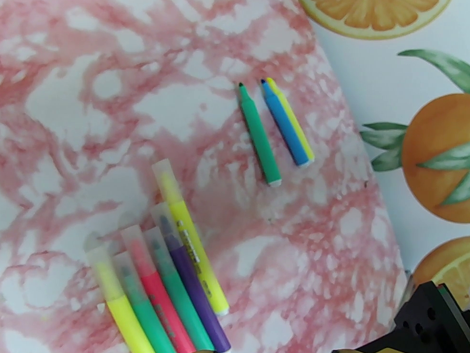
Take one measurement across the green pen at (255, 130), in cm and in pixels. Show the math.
Actual size ≈ 12.0 cm
Edges: (239, 83), (275, 185)
Size in the image = √((275 − 239)² + (185 − 83)²) = 108 px
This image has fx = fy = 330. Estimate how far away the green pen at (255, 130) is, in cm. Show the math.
Depth = focal length × actual size ÷ size in the image = 330 × 12.0 ÷ 108 = 36.7 cm
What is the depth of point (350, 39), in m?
0.584
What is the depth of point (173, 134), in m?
0.267
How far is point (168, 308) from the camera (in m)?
0.211
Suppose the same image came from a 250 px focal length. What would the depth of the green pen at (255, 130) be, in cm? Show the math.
Depth = focal length × actual size ÷ size in the image = 250 × 12.0 ÷ 108 = 27.8 cm
